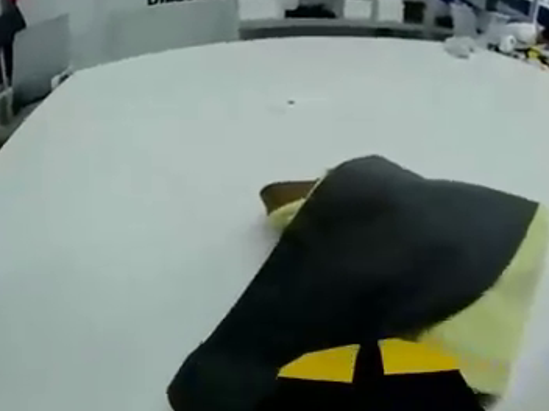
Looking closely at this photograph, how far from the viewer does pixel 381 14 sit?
2.05 m

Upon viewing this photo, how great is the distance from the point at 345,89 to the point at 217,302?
40.9 centimetres

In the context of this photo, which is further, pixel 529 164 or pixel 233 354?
pixel 529 164

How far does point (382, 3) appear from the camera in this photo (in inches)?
78.83

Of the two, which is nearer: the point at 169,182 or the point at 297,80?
the point at 169,182

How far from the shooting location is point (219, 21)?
3.121 ft

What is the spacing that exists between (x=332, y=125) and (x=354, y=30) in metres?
2.52

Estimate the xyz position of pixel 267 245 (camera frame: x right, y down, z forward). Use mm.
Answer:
(-5, 26, 221)

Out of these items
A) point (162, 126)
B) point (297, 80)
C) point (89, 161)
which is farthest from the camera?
point (297, 80)

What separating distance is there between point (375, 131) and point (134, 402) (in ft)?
1.13

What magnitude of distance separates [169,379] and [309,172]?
20.6 centimetres

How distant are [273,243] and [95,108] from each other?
452mm

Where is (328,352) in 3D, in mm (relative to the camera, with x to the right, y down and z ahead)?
(15, 47, 97)

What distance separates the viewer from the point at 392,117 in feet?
1.29

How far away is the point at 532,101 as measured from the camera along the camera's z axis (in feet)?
1.63

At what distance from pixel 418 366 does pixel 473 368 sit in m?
0.06

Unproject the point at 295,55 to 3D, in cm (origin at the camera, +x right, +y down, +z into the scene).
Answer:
(3.5, -34.7, 71.5)

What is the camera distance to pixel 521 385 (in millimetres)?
117

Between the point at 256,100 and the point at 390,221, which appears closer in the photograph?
the point at 390,221

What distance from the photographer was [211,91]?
500 mm

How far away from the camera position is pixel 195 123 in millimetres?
395

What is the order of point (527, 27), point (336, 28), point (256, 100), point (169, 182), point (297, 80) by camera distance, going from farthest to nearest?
1. point (336, 28)
2. point (527, 27)
3. point (297, 80)
4. point (256, 100)
5. point (169, 182)

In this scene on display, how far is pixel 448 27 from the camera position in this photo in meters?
2.30
